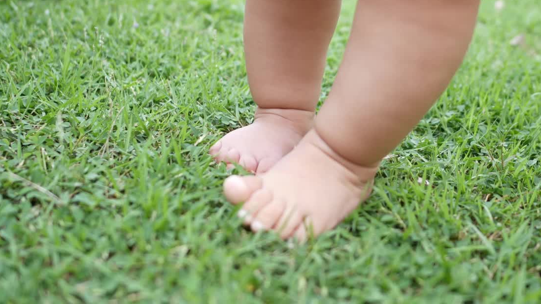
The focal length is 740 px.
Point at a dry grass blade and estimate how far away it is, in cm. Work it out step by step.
Pixel: (36, 187)
Edges: (8, 171), (61, 201)
Size in the image = sqrt((61 - 8)**2 + (201 - 171)**2) = 61 px
Actual size ~ 4.5 cm
Depth = focal length * actual size / size in the image = 740 * 4.5 / 61 = 54.6 cm
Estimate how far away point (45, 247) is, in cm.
48.5
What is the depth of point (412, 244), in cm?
54.8
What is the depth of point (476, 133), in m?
0.73
